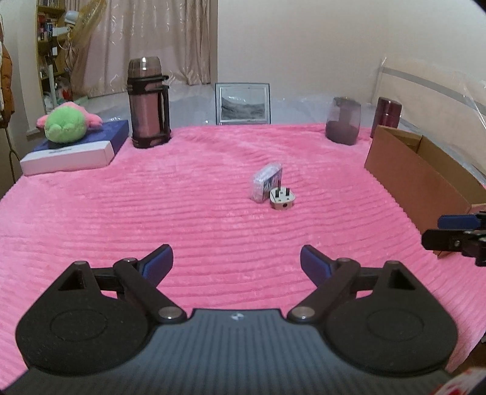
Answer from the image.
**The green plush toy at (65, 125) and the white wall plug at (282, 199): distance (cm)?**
Around 65.2 cm, point to point.

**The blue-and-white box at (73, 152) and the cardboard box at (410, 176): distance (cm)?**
Around 86.2 cm, point to point.

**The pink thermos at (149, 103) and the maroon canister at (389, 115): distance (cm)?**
Around 87.7 cm, point to point.

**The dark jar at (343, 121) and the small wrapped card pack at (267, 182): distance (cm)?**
Around 45.6 cm, point to point.

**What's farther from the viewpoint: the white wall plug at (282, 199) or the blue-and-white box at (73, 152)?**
Probably the blue-and-white box.

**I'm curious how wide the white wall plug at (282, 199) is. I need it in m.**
0.051 m or so.

